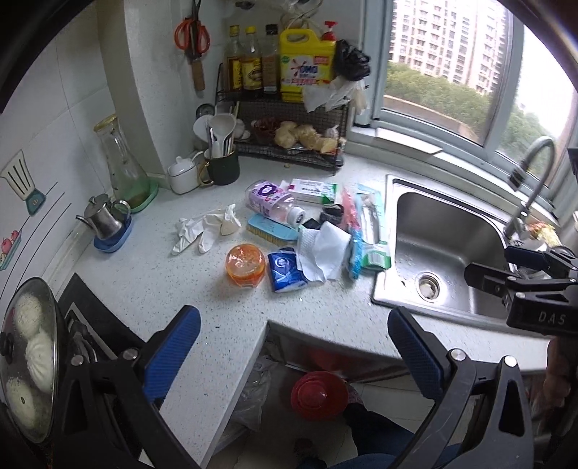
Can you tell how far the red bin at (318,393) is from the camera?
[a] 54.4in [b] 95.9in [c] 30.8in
c
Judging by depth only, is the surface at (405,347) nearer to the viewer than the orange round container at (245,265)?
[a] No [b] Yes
b
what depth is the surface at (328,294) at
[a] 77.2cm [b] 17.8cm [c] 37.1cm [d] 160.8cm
c
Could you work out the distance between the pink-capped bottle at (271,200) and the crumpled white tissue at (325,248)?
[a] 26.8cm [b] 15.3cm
b
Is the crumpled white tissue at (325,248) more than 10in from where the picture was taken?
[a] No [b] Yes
b
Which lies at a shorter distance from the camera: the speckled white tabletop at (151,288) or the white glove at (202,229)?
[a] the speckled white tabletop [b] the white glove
a
